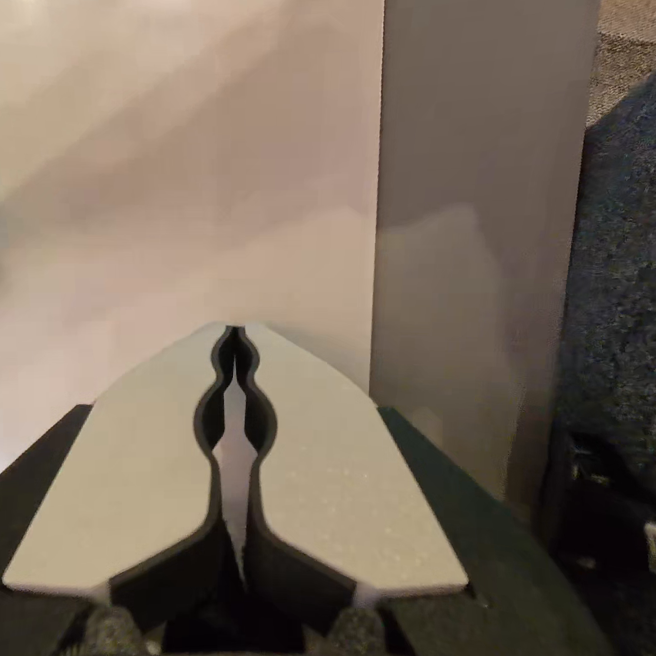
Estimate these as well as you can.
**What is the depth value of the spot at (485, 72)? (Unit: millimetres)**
187 mm or so.

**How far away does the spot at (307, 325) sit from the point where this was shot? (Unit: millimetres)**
Looks like 150 mm.

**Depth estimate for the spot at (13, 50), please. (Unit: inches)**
6.2 in from the camera.

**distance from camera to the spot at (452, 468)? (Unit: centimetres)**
8.5 cm.

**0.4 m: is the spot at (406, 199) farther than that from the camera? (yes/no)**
no

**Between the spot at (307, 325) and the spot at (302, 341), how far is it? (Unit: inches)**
approx 0.2 in

